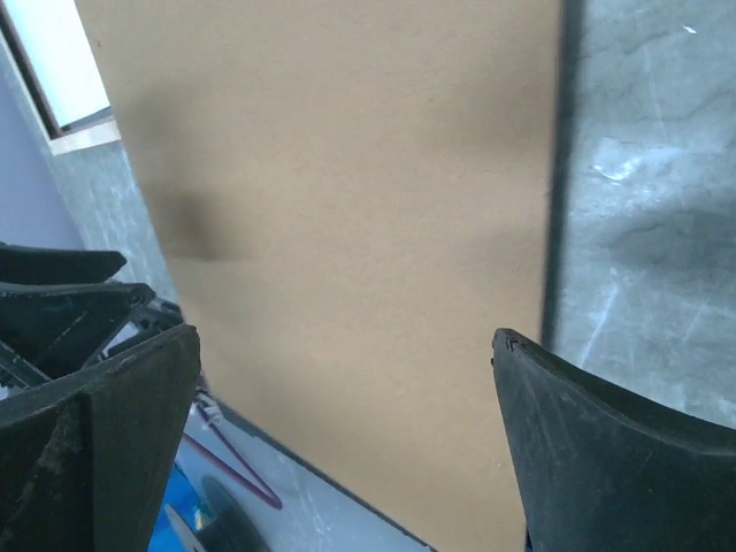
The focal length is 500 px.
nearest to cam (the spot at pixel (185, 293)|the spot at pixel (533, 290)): spot at pixel (533, 290)
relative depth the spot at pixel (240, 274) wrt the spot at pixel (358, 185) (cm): 10
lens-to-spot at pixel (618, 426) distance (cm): 8
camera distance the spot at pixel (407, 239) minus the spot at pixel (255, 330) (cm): -13
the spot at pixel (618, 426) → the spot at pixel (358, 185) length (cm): 17
